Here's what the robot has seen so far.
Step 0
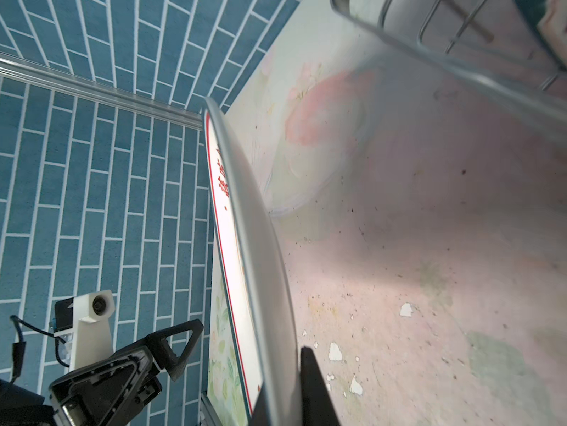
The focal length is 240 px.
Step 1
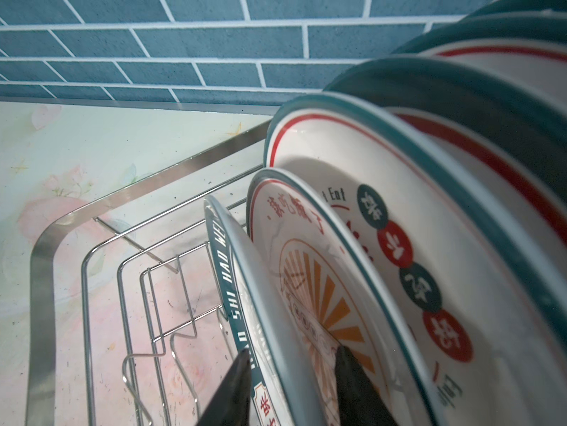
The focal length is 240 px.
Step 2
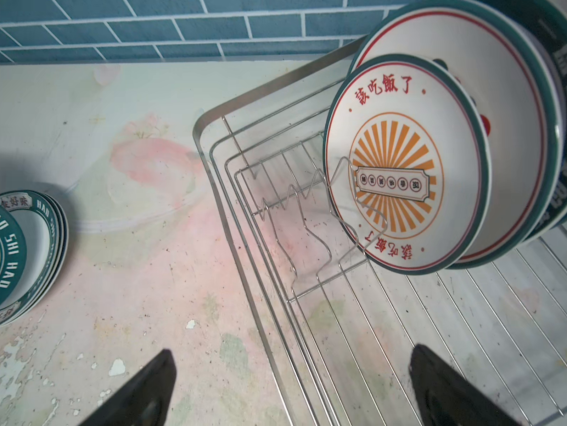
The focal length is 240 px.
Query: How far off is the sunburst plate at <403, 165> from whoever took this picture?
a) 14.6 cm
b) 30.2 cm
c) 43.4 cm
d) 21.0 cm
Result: d
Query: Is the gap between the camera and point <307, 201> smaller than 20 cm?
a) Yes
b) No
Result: b
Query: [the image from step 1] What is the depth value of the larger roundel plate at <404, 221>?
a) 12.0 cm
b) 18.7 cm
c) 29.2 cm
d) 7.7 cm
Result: d
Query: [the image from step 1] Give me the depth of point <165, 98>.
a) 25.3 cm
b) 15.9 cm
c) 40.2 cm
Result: c
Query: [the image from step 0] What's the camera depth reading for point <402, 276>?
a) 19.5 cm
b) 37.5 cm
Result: a
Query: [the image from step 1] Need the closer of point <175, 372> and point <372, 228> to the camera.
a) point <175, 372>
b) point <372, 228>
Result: b
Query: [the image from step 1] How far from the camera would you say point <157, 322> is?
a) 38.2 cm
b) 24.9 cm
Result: b
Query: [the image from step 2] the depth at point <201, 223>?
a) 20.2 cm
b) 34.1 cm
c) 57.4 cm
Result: b
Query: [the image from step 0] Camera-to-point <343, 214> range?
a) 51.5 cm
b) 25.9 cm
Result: b
